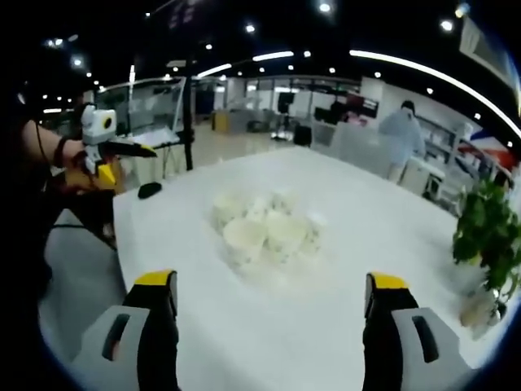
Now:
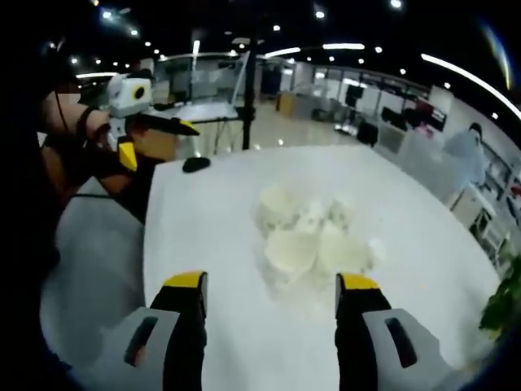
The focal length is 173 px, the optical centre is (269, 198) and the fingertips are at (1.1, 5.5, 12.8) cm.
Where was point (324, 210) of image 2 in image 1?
[267, 202]
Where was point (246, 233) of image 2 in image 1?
[205, 235]
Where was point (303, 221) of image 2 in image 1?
[250, 214]
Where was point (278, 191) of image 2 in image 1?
[226, 196]
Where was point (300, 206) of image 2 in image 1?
[247, 203]
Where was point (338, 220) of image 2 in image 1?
[280, 207]
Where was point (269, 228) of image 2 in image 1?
[223, 225]
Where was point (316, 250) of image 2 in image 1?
[265, 233]
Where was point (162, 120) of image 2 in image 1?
[126, 145]
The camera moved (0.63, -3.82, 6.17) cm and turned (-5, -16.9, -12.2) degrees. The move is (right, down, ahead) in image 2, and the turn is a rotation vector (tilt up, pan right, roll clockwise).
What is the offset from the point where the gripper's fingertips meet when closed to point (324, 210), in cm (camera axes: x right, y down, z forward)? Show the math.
Match in image 1: (267, 202)
Lens distortion: small
With the camera's turn undone = (267, 202) rotated by (5, 16.9, 12.2) degrees = (320, 192)
Shift in y = 192 - 210 = -18 px
Pixels from centre = 192 - 198 = -6 px
Depth = (focal length * move down - pixels from centre * move ahead) / shift = (173 * (-3.82) - (-6) * 6.17) / (-18) = (-660.86 - (-37.02)) / (-18) = -623.84 / (-18) = 34.7 cm
Right of the camera ~ 11.5 cm
Down from the camera ~ 2.6 cm
From the fingertips = (right, down, depth) - fingertips = (11.5, 2.6, 34.7) - (1.1, 5.5, 12.8) = (10.4, -2.9, 21.9) cm
If I closed now, would that point be between the fingertips? no
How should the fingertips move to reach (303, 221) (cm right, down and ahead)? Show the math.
Match in image 1: (250, 214)
Lens distortion: small
With the camera's turn undone = (250, 214) rotated by (5, 16.9, 12.2) degrees = (300, 200)
Shift in y = 200 - 221 = -21 px
Pixels from centre = 200 - 198 = 2 px
Depth = (focal length * move down - pixels from centre * move ahead) / shift = (173 * (-3.82) - 2 * 6.17) / (-21) = (-660.86 - 12.34) / (-21) = -673.2 / (-21) = 32.1 cm
Right of the camera ~ 6.4 cm
Down from the camera ~ 4.5 cm
From the fingertips = (right, down, depth) - fingertips = (6.4, 4.5, 32.1) - (1.1, 5.5, 12.8) = (5.3, -1.0, 19.3) cm
If I closed now, would that point be between the fingertips? no
